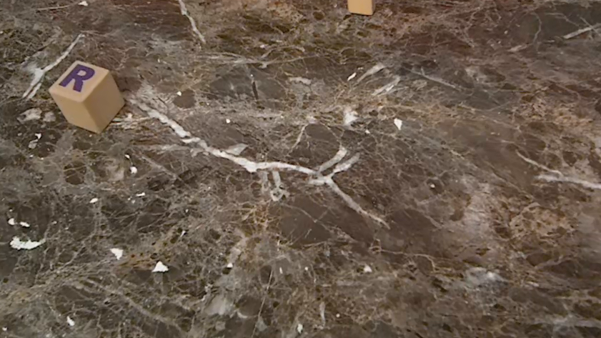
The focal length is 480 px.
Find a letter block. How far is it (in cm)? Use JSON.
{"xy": [88, 96], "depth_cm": 30.8}
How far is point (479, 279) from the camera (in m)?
0.240
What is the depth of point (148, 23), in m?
0.387
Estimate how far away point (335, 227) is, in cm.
26.5
